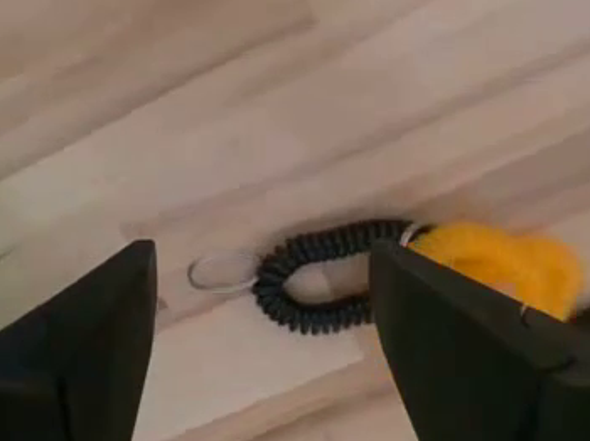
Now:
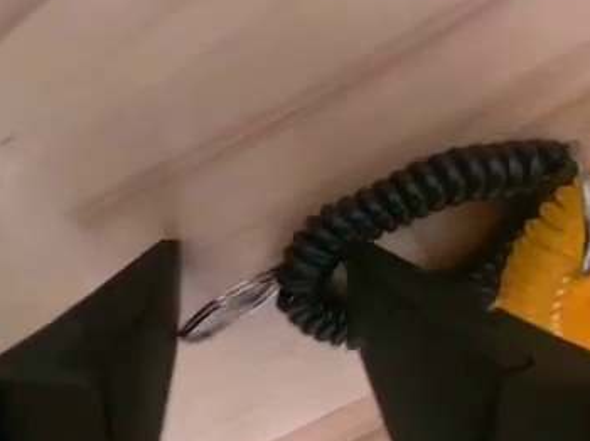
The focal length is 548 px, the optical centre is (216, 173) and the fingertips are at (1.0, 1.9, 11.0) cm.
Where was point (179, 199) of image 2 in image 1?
[195, 227]
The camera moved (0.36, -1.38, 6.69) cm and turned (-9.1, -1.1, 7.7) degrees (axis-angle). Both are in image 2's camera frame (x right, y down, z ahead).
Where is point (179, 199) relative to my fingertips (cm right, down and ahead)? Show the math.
In image 1: (195, 227)
Lens distortion: small
Corrected for the turn = (195, 227) rotated by (9.1, 1.1, -7.7) degrees = (207, 142)
Parallax in y = 142 - 199 = -57 px
Pixels from centre = 142 - 173 = -31 px
Depth = (focal length · move down - pixels from centre · move ahead) / parallax = (548 · (-1.38) - (-31) · 6.69) / (-57) = (-756.24 - (-207.39)) / (-57) = -548.85 / (-57) = 9.6 cm
Right of the camera = (x - centre x) · depth / focal length = (179 - 216) · 9.6 / 548 = -0.6 cm
Down from the camera = (y - centre y) · depth / focal length = (199 - 173) · 9.6 / 548 = 0.5 cm
Offset = (right, down, depth) - fingertips = (-0.6, 0.5, 9.6) - (1.0, 1.9, 11.0) = (-1.6, -1.4, -1.4) cm
Is that point where the fingertips would close? no
